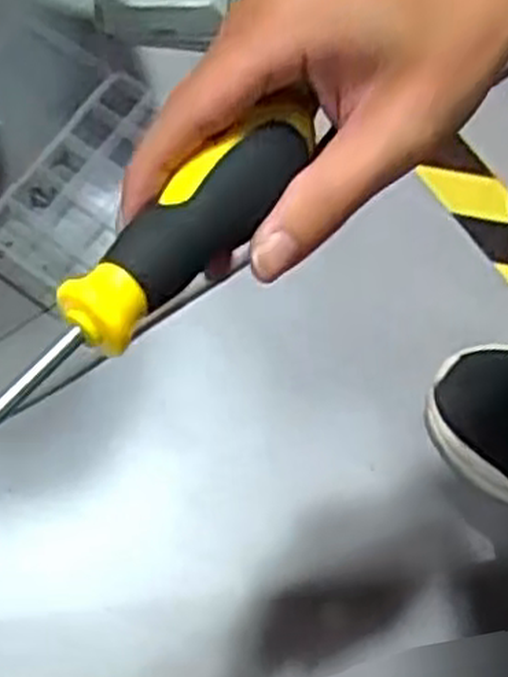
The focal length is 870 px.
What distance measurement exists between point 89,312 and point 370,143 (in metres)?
0.096

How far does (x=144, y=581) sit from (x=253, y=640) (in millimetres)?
86

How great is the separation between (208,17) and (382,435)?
13.52 inches

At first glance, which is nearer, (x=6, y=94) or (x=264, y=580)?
(x=264, y=580)

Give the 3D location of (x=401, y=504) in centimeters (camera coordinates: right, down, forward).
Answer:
(10.3, 11.8, 61.8)

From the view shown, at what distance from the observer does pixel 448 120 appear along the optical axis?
0.278m

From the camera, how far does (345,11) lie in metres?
0.262

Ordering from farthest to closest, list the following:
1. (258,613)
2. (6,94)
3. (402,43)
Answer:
(6,94)
(258,613)
(402,43)

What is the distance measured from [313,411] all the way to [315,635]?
0.522 feet

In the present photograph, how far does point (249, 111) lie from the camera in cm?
27.3

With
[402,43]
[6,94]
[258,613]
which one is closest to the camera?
[402,43]

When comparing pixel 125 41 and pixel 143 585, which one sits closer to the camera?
pixel 143 585

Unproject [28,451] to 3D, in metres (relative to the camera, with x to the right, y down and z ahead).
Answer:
(-0.162, 0.080, 0.609)

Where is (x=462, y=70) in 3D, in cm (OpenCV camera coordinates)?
(5.9, -7.5, 27.6)

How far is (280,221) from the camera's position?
0.902 feet

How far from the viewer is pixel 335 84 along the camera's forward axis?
274 mm

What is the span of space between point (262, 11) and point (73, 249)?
422 mm

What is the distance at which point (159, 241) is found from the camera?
259 millimetres

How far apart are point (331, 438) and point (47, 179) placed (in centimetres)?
28.6

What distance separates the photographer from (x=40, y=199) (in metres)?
0.671

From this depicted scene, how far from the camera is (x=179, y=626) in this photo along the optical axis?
578 mm

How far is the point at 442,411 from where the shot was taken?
0.616 metres

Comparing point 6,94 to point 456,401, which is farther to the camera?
point 6,94
